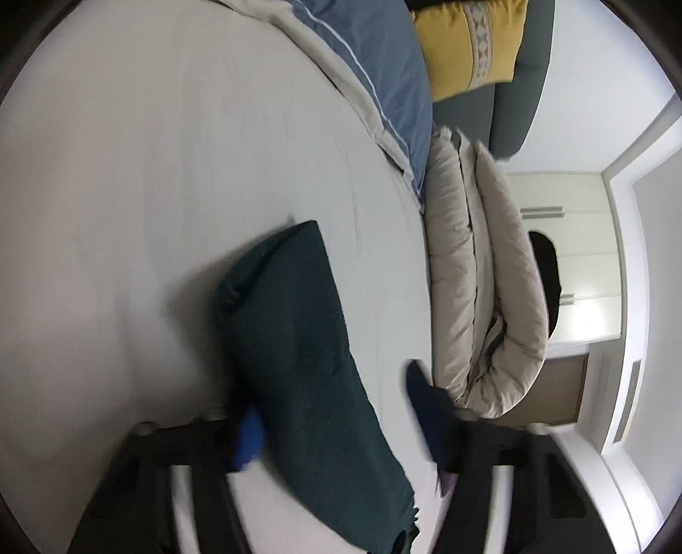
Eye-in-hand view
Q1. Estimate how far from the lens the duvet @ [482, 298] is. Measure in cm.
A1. 66.6cm

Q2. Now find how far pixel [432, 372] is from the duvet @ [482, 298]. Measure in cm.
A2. 25.3cm

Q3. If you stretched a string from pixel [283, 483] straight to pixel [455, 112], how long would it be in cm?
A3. 124.0cm

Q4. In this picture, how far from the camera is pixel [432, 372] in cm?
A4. 64.9cm

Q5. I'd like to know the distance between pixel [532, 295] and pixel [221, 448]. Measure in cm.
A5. 77.4cm

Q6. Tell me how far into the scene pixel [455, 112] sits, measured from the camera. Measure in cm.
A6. 83.0cm

